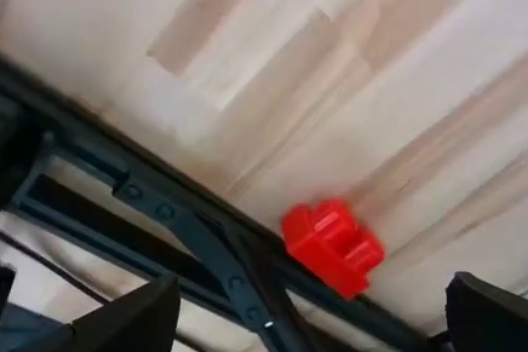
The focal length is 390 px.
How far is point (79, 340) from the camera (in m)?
0.068
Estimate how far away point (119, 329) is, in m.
0.074
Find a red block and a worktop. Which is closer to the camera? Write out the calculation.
Red block: pixel (332, 246), depth ≈ 23.5 cm
Worktop: pixel (466, 108), depth ≈ 20.5 cm
Compare the depths: 20.5 < 23.5
Closer: worktop
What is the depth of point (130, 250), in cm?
24.3
